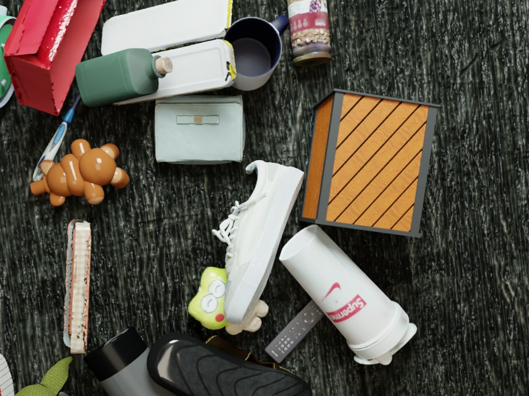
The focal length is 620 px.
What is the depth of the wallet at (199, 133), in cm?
88.2
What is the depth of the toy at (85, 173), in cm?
87.3
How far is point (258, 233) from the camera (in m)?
0.83
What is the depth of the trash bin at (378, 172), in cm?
85.6
